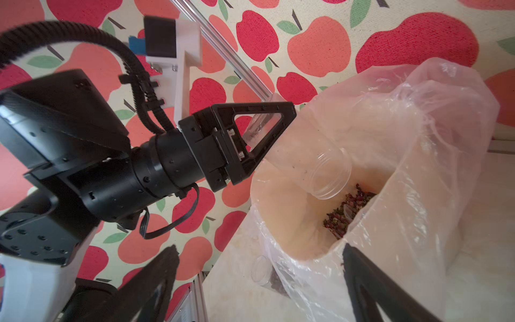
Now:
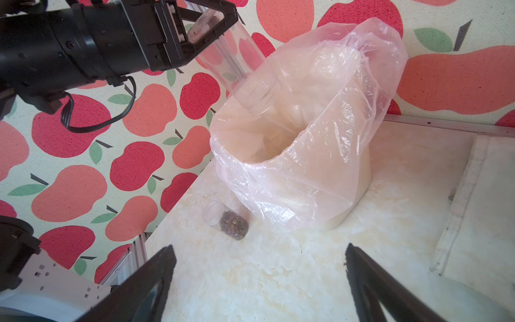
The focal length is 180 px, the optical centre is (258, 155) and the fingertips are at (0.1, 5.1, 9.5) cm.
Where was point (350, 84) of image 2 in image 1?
[412, 158]
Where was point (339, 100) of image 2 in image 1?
[400, 183]
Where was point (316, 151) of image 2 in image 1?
[374, 253]
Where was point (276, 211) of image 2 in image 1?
[330, 318]
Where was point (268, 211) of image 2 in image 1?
[320, 316]
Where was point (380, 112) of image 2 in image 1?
[466, 184]
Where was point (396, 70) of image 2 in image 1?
[481, 125]
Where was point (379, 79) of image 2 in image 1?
[456, 137]
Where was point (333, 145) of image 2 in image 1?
[399, 243]
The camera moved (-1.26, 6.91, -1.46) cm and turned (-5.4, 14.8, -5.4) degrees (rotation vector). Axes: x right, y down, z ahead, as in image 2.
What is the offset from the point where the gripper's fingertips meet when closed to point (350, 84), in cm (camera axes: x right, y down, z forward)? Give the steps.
Match in image 1: (412, 158)
Lens distortion: small, but non-square pixels can throw off triangulation
Estimated depth ≈ 19.4 cm
Right of the camera ≈ 9.8 cm
Down from the camera ≈ -7.1 cm
Offset = (right, down, depth) - fingertips = (9.8, -7.1, 19.4) - (0.1, 5.1, 9.5) = (9.7, -12.2, 9.9) cm
Would closing now pinch that exact spot? no
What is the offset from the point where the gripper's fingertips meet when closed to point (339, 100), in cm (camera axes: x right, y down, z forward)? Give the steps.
Match in image 1: (400, 183)
Lens distortion: small, but non-square pixels can throw off triangulation
Estimated depth ≈ 19.0 cm
Right of the camera ≈ 8.5 cm
Down from the camera ≈ -5.4 cm
Offset = (right, down, depth) - fingertips = (8.5, -5.4, 19.0) - (0.1, 5.1, 9.5) = (8.4, -10.5, 9.5) cm
Would closing now pinch that exact spot? no
